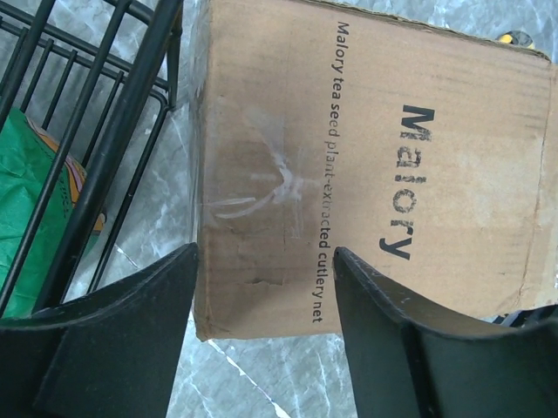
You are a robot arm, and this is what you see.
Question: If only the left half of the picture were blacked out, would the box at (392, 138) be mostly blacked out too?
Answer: no

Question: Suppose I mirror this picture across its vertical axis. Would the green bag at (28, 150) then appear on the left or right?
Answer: right

